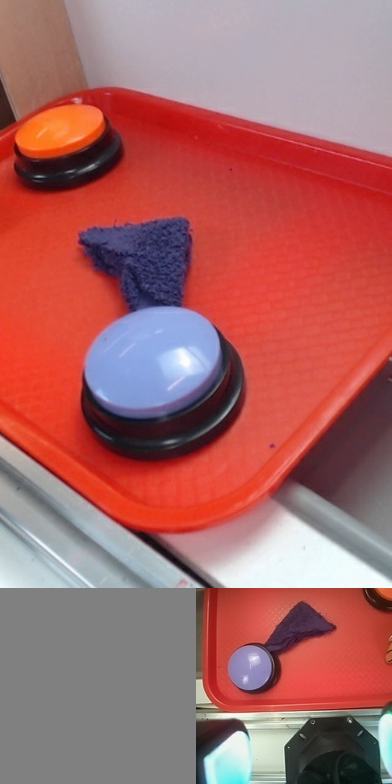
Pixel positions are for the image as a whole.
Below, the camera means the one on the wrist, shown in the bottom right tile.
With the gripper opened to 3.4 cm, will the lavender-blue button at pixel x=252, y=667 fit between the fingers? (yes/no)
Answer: No.
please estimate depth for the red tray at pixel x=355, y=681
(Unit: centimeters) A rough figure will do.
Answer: 30 cm.
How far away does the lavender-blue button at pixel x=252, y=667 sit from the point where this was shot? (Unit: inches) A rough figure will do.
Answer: 11 in.
